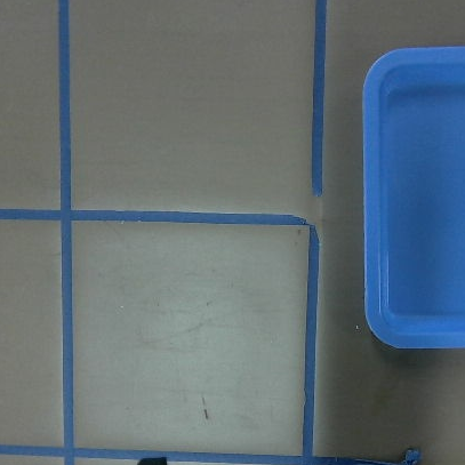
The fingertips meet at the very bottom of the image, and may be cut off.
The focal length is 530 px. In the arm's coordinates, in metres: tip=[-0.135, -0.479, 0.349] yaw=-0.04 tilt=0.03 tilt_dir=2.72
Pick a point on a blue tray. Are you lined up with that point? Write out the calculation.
Blue tray: at (463, 272)
Spot straight below the gripper: (316, 296)
Error right in the image ≈ 0.139 m
Error up in the image ≈ 0.024 m
Image right, in the arm's axes = (cos(yaw), sin(yaw)) = (cos(-0.04), sin(-0.04)) = (0.999, -0.040)
Image up, in the arm's axes = (-sin(yaw), cos(yaw)) = (0.040, 0.999)
Move = error right × image right + error up × image up = 0.139 × (0.999, -0.040) + 0.024 × (0.040, 0.999) = (0.140, 0.018) m
Goal = tip + move = (-0.135, -0.479) + (0.140, 0.018) = (0.005, -0.461) m
Distance to move = √(0.140² + 0.018²) = 0.141 m
Lined up (within 0.02 m)? 0.141 ≥ 0.02, so no
